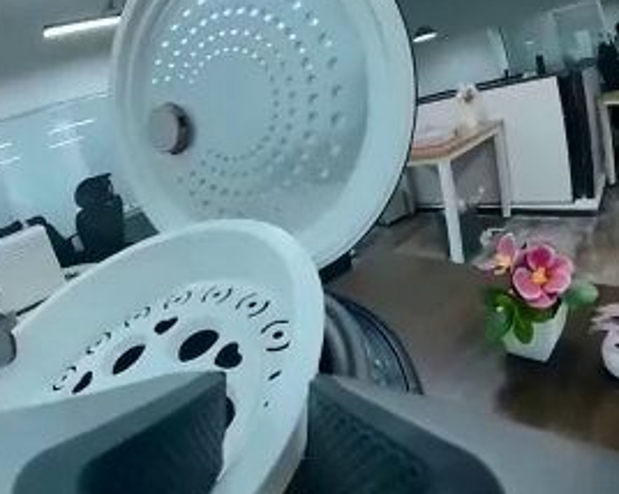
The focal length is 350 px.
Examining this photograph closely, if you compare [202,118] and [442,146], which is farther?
[442,146]

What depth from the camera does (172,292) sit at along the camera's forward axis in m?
0.203

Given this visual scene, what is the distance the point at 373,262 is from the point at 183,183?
1.541ft

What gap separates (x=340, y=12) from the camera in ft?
0.586

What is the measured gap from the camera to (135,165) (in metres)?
0.294

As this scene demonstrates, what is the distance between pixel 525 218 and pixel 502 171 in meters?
0.376

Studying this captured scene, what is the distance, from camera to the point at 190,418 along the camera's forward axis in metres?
0.085

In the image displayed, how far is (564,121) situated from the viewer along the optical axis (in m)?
2.018

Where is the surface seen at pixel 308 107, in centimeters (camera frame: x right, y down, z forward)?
(0.0, -8.9, 21.3)

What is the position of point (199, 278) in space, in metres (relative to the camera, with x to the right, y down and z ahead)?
(-0.063, 0.019, 0.196)

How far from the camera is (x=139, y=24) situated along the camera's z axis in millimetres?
239

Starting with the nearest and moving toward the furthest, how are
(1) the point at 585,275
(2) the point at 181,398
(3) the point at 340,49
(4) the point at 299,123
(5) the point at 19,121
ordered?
1. (2) the point at 181,398
2. (3) the point at 340,49
3. (4) the point at 299,123
4. (1) the point at 585,275
5. (5) the point at 19,121

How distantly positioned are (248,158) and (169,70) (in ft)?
0.349

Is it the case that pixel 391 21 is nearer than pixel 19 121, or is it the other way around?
pixel 391 21

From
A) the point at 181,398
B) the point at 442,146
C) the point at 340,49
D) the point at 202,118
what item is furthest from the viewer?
the point at 442,146

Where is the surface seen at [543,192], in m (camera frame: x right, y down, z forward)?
(1.723, -0.358, 2.325)

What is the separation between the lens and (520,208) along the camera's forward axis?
96.34 inches

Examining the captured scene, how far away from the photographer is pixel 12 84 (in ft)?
9.754

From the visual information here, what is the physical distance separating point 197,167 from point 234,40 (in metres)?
0.105

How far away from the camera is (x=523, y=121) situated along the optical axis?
7.254 ft

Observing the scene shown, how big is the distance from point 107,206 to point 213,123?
2142 millimetres

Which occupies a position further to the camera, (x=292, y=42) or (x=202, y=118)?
(x=202, y=118)

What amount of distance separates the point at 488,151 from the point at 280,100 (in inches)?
102.58
